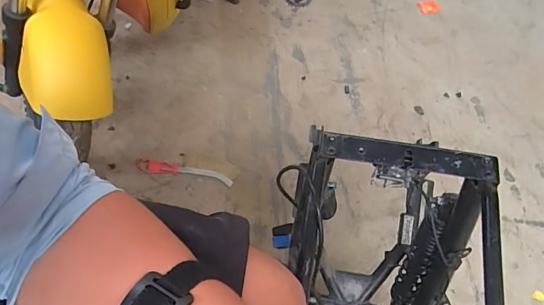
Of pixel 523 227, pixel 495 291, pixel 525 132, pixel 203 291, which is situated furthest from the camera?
pixel 525 132

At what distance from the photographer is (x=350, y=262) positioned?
35.72 inches

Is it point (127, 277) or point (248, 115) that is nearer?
point (127, 277)

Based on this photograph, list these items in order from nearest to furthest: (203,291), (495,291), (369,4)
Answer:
(203,291) < (495,291) < (369,4)

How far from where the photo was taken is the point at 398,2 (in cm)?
134.6

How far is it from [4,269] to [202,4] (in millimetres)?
1069

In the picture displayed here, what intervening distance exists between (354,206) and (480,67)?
623mm

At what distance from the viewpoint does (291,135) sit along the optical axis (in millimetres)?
1042

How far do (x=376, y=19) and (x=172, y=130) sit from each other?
2.423ft

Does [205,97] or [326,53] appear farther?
[326,53]

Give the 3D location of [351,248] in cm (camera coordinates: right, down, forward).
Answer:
(18.0, 21.7, 91.6)

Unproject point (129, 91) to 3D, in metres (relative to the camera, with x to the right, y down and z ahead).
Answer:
(-0.375, -0.161, 1.067)

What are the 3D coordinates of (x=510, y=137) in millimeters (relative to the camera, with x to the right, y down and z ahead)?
(647, -40, 1101)

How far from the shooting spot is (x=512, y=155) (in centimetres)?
107.0

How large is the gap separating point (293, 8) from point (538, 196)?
0.852m

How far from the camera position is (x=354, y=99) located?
112.1 centimetres

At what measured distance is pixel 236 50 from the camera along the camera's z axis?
45.40 inches

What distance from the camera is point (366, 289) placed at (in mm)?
737

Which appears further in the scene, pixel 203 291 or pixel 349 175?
pixel 349 175

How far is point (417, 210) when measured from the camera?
754 millimetres

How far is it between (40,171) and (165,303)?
0.118m

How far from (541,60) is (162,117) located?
1151 millimetres

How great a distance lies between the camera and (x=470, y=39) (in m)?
1.268
